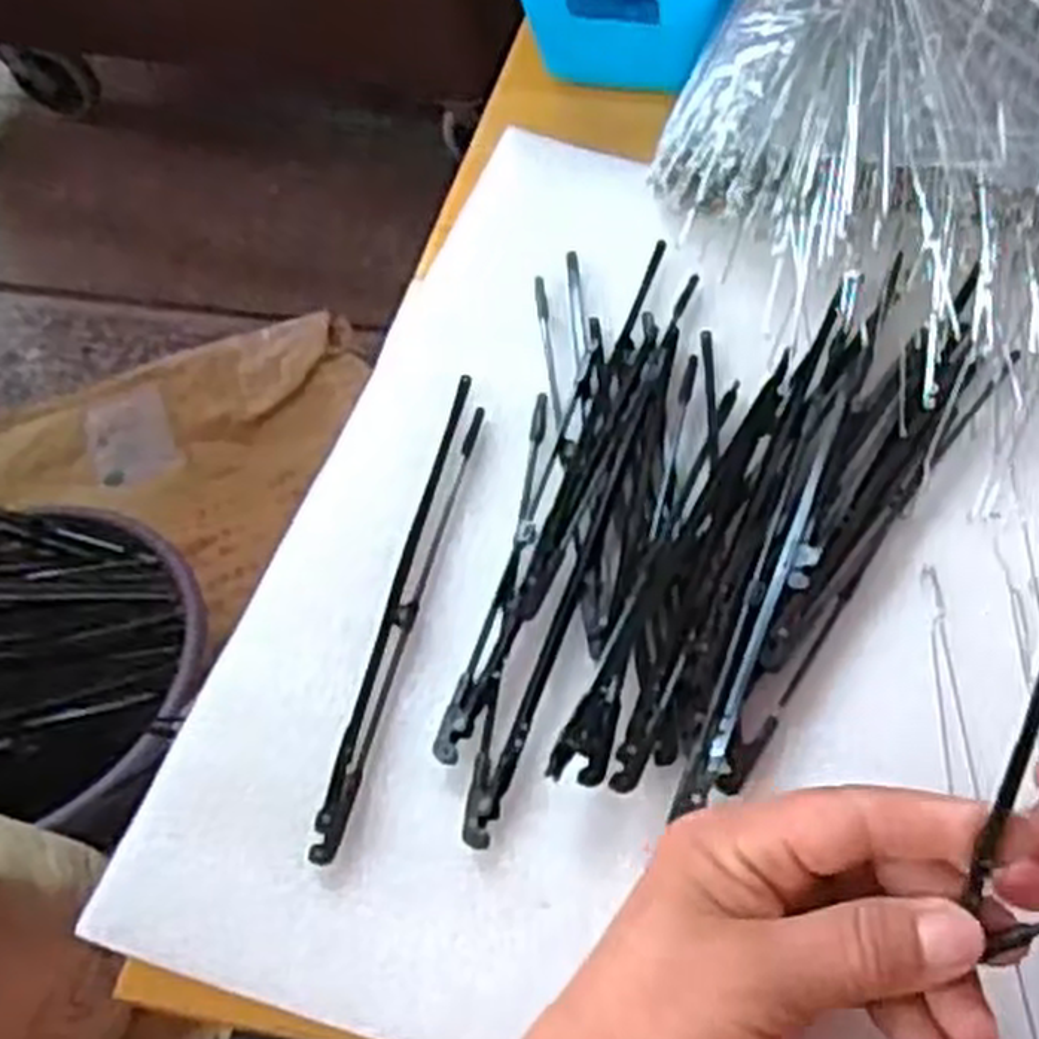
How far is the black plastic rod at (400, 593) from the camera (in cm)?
41.0
